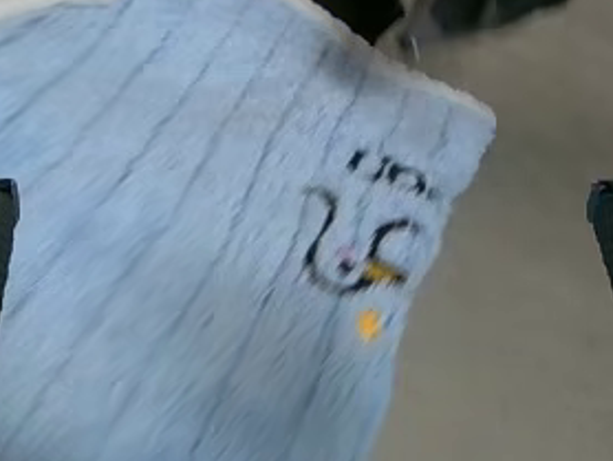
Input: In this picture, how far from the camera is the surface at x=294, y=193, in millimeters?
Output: 217 mm.
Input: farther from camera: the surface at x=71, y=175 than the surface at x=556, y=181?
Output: No.
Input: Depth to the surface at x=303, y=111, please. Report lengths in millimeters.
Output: 242 mm.
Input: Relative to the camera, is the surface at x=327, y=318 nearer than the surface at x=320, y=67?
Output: Yes.
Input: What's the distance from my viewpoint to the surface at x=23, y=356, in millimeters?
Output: 157 mm.
